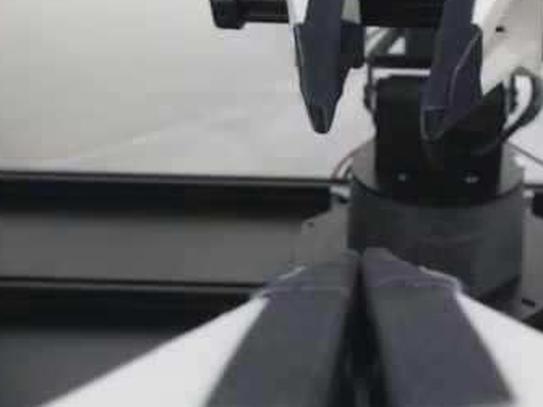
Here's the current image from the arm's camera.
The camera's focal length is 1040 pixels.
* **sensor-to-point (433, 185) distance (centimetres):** 62.2
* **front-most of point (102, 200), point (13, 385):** point (13, 385)
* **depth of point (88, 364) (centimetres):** 63.9
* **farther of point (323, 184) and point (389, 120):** point (323, 184)
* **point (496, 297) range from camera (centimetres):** 62.2
